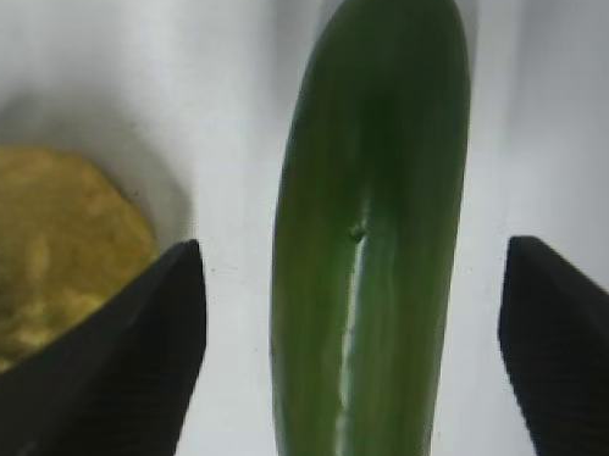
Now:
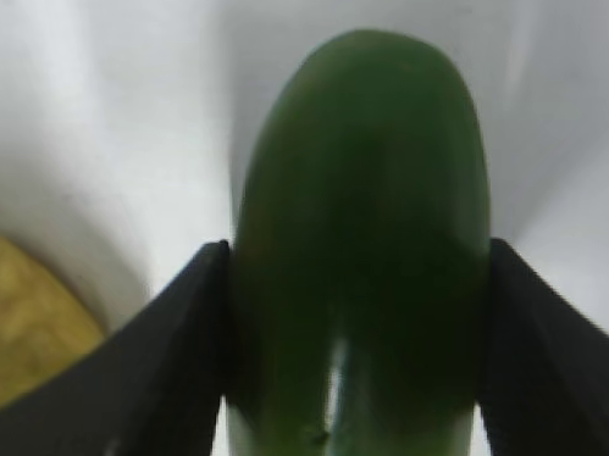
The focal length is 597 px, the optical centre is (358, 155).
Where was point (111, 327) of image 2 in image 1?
[158, 237]
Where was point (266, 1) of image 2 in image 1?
out of view
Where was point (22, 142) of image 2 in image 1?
[103, 79]
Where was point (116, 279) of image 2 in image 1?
[166, 194]
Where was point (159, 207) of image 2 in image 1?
[204, 131]
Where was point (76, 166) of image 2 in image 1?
[143, 98]
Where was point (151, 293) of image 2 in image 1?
[193, 205]
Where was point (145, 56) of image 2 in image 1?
[203, 10]
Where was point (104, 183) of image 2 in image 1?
[163, 112]
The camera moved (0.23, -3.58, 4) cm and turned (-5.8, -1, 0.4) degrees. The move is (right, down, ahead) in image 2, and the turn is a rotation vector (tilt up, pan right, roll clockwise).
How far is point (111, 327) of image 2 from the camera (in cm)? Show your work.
Match in image 1: (158, 237)
Lens distortion: small
Corrected for the turn = (158, 237) rotated by (5.8, 1, -0.4) degrees = (172, 177)
Parallax in y = 177 - 327 = -150 px
Pixels from centre = 177 - 155 = 22 px
Depth = (focal length * move down - pixels from centre * move ahead) / parallax = (597 * (-3.58) - 22 * 4) / (-150) = (-2137.26 - 88) / (-150) = -2225.26 / (-150) = 14.8 cm
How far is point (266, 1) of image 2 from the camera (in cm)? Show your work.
Match in image 1: out of view, so can't triangulate
Estimated depth: about 11.0 cm
